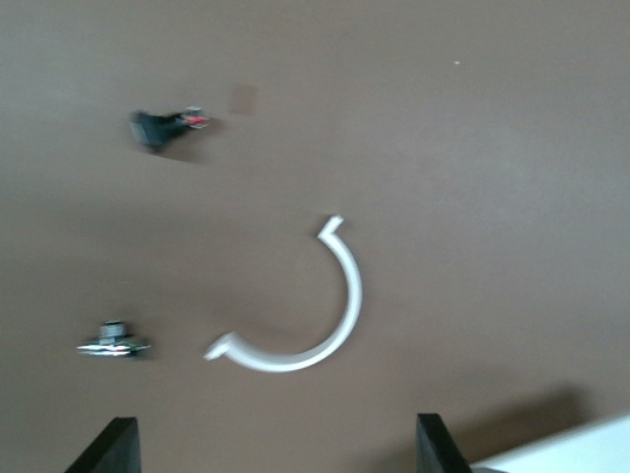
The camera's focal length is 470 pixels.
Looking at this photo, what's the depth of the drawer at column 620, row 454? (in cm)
42.9

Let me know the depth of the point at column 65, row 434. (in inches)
19.8

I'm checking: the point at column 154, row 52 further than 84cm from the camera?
No.

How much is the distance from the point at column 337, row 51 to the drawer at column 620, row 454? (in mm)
466

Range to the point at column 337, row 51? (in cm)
46.4

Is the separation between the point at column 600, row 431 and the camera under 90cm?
Yes.

